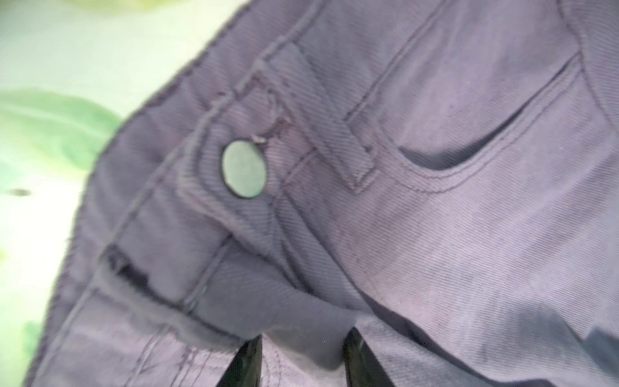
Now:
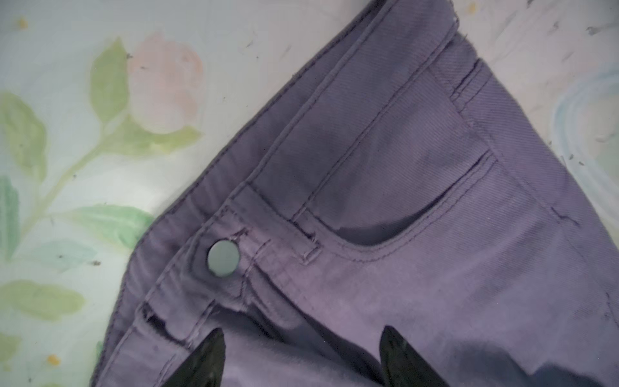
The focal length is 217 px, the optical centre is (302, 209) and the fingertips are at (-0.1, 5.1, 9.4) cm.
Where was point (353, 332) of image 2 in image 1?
[408, 290]
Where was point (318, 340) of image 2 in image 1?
[358, 304]
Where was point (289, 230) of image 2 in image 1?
[342, 134]
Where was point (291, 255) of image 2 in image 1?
[339, 177]
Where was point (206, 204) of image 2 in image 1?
[211, 94]
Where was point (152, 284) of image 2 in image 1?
[124, 214]
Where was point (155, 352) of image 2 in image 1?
[132, 326]
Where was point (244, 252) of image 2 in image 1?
[273, 166]
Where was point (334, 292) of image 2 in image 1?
[390, 233]
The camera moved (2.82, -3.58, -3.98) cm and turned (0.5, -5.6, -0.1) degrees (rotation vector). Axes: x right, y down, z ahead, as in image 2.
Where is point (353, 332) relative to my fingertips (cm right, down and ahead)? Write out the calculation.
Match in image 1: (408, 290)
Lens distortion: small
With the camera's turn undone = (408, 290) rotated by (-0.5, 5.6, 0.1) degrees = (436, 297)
Disparity in x = 436 - 353 = 83 px
Pixels from centre = 436 - 302 = 134 px
Depth = (focal length · move right - pixels from centre · move ahead) / disparity = (217 · 2.82 - 134 · (-3.98)) / 83 = (611.94 - (-533.32)) / 83 = 1145.26 / 83 = 13.8 cm
Right of the camera ≈ 3.3 cm
Down from the camera ≈ 7.3 cm
From the fingertips = (right, down, depth) - fingertips = (3.3, 7.3, 13.8) - (-0.1, 5.1, 9.4) = (3.4, 2.2, 4.4) cm
Between the fingers? no
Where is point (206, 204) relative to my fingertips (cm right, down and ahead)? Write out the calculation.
Match in image 1: (211, 94)
Lens distortion: small
With the camera's turn undone = (211, 94) rotated by (-0.5, 5.6, 0.1) degrees = (236, 100)
Disparity in y = 100 - 204 = -104 px
Pixels from centre = 100 - 209 = -109 px
Depth = (focal length · move down - pixels from centre · move ahead) / disparity = (217 · (-3.58) - (-109) · (-3.98)) / (-104) = (-776.86 - 433.82) / (-104) = -1210.68 / (-104) = 11.6 cm
Right of the camera = (x - centre x) · depth / focal length = (206 - 302) · 11.6 / 217 = -5.1 cm
Down from the camera = (y - centre y) · depth / focal length = (204 - 209) · 11.6 / 217 = -0.3 cm
From the fingertips = (right, down, depth) - fingertips = (-5.1, -0.3, 11.6) - (-0.1, 5.1, 9.4) = (-5.0, -5.4, 2.2) cm
Between the fingers? no
